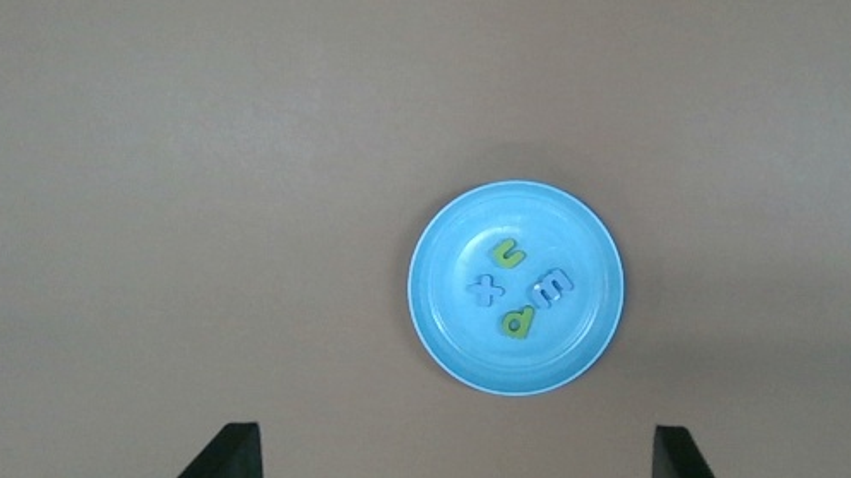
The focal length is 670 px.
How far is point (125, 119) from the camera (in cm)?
62.4
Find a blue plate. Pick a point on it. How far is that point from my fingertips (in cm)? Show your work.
Where the fingertips would meet: at (456, 464), depth ≈ 16.4 cm
Blue plate: at (517, 266), depth ≈ 63.2 cm
Ahead = object depth − fingertip depth = 63.2 − 16.4 = 46.8 cm
Right of the fingertips ≈ 2.9 cm
Down from the fingertips ≈ -1.1 cm
Straight-line distance = √(ahead² + right² + down²) = √(46.8² + 2.9² + (-1.1)²) = 46.9 cm
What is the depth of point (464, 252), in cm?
63.0
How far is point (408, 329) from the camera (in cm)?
63.7
